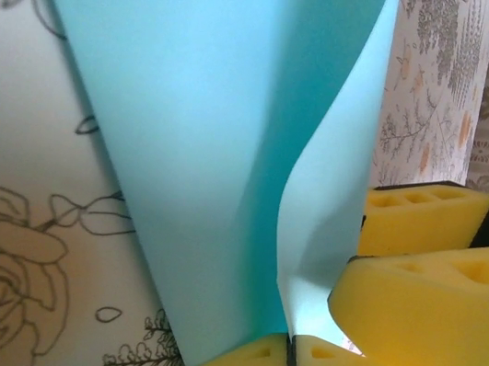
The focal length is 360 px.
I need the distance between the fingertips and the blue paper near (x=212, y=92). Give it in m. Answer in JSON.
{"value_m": 0.067}
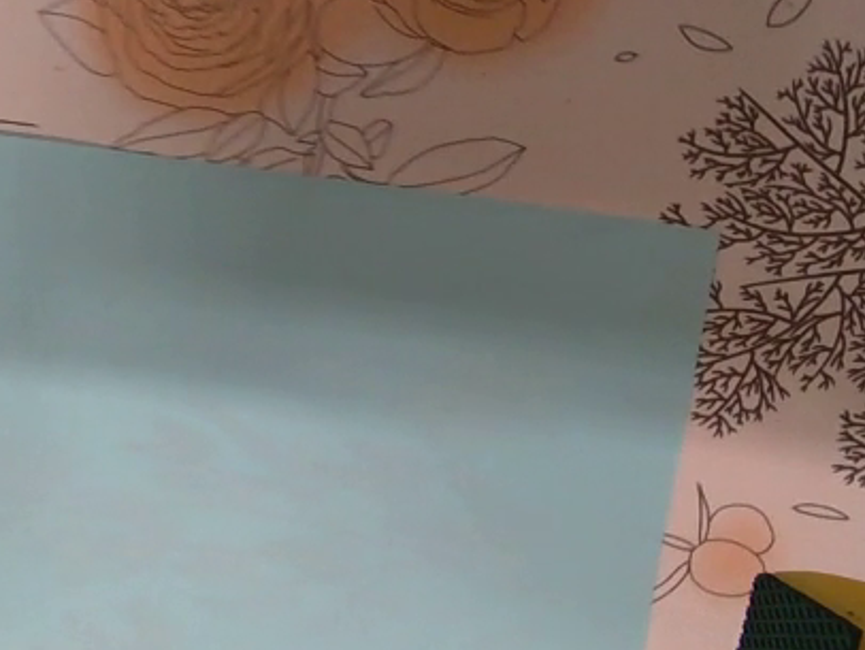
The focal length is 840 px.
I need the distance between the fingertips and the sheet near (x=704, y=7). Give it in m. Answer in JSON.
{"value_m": 0.099}
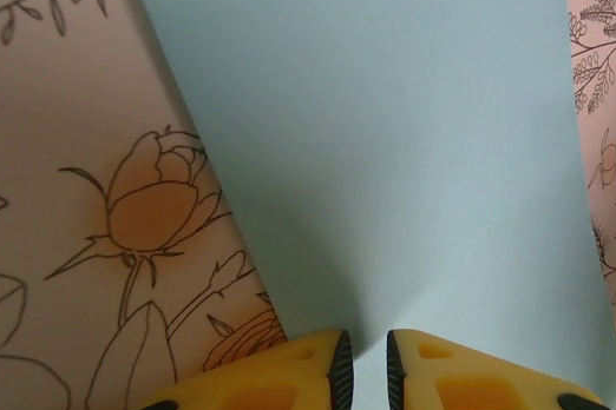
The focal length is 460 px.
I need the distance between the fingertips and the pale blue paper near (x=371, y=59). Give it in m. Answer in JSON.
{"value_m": 0.058}
